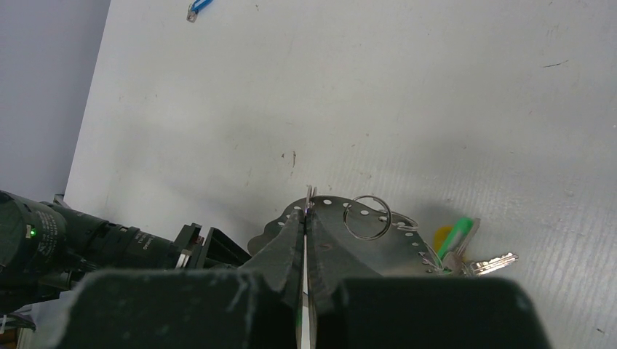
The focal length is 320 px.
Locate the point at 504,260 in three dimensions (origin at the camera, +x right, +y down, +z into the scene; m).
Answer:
(0.135, 0.058, 0.215)

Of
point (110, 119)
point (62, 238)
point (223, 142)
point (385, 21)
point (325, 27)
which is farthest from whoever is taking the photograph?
point (110, 119)

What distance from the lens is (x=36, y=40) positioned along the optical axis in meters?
0.639

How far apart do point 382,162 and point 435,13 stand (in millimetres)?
133

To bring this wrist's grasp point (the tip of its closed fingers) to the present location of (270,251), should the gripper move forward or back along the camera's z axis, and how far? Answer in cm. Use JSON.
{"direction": "back", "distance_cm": 5.8}

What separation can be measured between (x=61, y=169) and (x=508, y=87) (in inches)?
34.86

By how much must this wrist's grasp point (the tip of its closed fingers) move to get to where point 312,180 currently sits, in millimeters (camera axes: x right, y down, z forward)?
(5, -14, 168)

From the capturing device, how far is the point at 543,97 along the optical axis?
0.212 metres

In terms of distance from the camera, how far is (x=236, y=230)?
1.222ft

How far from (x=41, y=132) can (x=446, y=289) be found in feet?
2.937

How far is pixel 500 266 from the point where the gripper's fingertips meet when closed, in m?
0.156

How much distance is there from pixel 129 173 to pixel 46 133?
0.327 metres

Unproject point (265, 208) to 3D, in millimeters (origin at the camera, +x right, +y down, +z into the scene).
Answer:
(-49, 35, 351)

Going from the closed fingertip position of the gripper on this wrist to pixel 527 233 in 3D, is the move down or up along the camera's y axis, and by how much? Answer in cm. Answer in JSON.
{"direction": "down", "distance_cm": 2.0}

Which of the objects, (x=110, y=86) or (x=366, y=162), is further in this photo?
(x=110, y=86)

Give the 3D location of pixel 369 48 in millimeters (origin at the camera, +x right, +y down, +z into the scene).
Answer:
(57, -121, 295)

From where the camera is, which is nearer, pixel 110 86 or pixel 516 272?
pixel 516 272

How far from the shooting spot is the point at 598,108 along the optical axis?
0.641 ft

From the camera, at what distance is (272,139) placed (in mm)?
355

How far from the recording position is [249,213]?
364mm

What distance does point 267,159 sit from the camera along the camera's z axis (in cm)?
35.7

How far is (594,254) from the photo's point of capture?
0.189 metres

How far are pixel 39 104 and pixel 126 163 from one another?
0.315m

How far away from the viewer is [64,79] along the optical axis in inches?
27.22

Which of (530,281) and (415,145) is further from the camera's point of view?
(415,145)

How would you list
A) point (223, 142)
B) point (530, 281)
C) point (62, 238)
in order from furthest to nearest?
point (223, 142) > point (62, 238) > point (530, 281)

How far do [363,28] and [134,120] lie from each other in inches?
17.38
